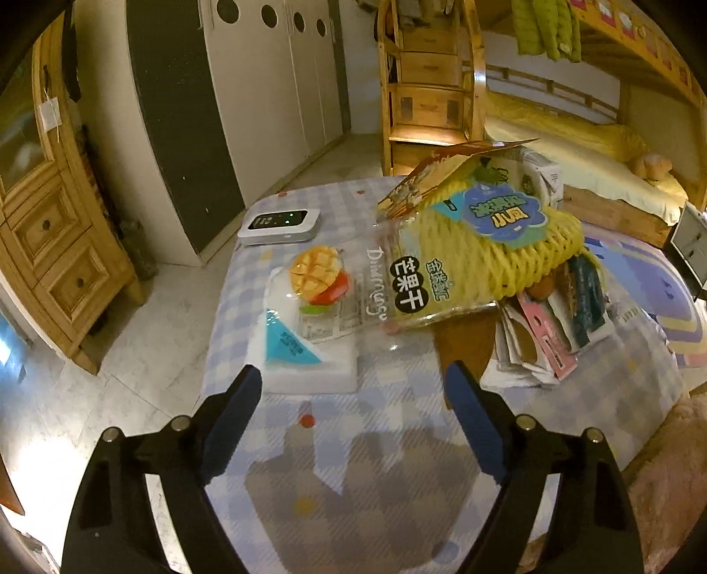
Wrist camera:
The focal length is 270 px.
camera range gap pixel (x=502, y=92) over pixel (x=477, y=485): 1525 mm
distance pixel (x=477, y=485) to pixel (x=513, y=286): 117 mm
less depth (pixel (x=456, y=126) vs pixel (x=344, y=430)): pixel (x=344, y=430)
pixel (x=540, y=180) observed depth: 153 mm
